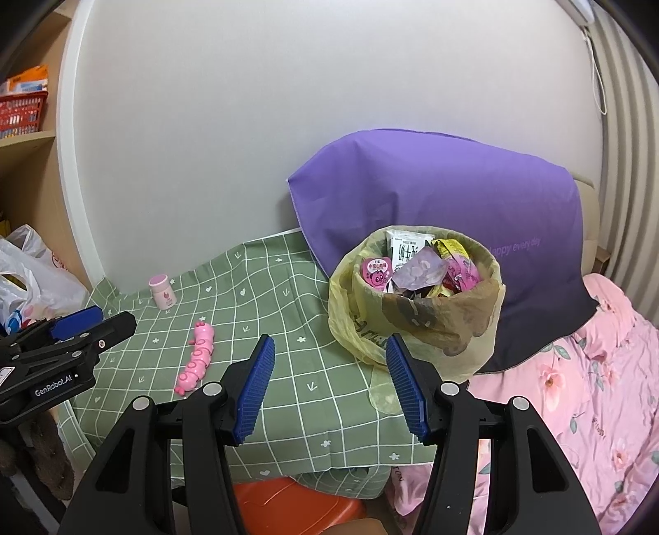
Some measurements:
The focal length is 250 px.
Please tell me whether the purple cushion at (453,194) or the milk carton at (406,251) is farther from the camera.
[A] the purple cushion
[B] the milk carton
[A]
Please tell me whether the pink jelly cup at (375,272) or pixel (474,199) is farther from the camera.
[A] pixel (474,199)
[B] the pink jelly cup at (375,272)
[A]
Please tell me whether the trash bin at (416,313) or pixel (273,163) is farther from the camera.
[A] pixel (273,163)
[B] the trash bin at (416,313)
[A]
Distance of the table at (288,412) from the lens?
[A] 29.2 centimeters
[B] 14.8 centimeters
[A]
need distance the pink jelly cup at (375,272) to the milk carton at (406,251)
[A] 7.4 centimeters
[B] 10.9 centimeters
[A]
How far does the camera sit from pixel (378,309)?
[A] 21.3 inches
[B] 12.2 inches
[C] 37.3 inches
[B]
